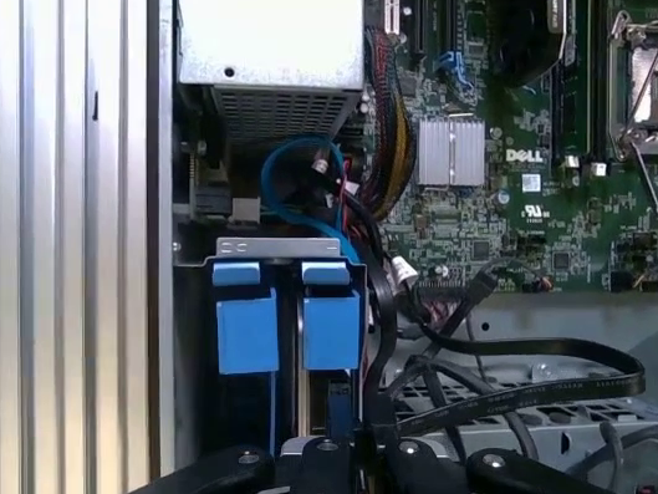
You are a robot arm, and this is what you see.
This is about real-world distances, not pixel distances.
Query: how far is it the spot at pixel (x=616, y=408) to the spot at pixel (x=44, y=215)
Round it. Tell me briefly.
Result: They're about 36 centimeters apart.
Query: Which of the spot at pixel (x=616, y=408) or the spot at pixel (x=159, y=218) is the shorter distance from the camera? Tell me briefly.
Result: The spot at pixel (x=159, y=218) is closer to the camera.
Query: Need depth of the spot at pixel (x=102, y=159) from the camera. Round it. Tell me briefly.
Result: Close to 31 centimeters.
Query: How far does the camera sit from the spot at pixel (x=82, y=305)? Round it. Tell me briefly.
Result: Approximately 31 centimeters.
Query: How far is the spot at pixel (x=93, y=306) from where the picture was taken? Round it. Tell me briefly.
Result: Somewhere near 31 centimeters.
